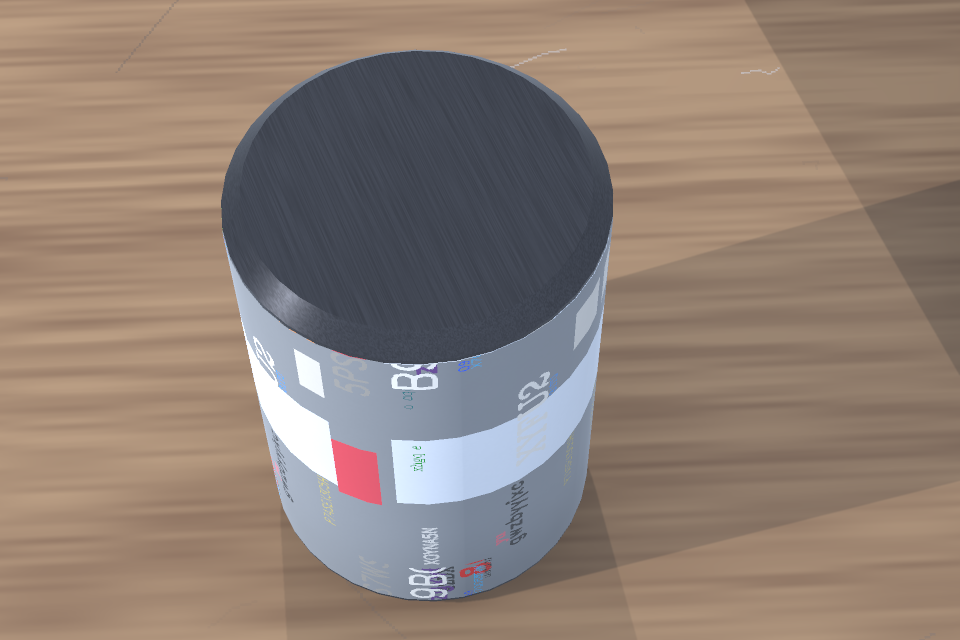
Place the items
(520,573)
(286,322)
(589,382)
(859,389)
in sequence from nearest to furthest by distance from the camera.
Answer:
(286,322)
(589,382)
(520,573)
(859,389)

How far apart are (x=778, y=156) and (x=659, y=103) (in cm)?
3.6

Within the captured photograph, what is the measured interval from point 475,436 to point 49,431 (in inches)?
5.39

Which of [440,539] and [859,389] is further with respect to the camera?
[859,389]

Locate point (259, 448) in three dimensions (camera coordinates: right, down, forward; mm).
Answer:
(-53, 31, 413)

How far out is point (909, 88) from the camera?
476mm

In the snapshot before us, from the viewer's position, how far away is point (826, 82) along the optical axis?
0.48 m

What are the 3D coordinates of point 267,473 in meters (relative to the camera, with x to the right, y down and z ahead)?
(-0.051, 0.037, 0.409)

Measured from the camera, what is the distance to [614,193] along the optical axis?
456 millimetres

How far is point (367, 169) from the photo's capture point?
12.60 inches

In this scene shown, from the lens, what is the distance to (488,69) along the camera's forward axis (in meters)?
0.33

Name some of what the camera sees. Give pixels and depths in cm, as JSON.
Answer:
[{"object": "can", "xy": [423, 314], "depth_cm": 30.2}]

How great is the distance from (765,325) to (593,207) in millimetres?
129

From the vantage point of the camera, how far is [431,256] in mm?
309

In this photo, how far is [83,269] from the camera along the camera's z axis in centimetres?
44.2

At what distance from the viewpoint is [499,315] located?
302mm

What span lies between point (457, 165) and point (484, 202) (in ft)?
0.03

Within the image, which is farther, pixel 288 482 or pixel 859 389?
pixel 859 389
